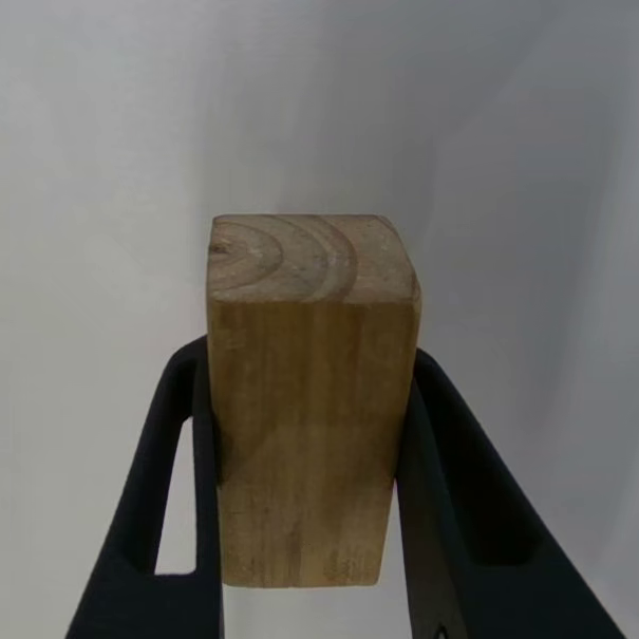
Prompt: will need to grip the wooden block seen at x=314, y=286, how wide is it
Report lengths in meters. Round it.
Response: Maybe 0.03 metres.

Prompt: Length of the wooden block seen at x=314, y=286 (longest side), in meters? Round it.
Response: About 0.07 metres, I think.

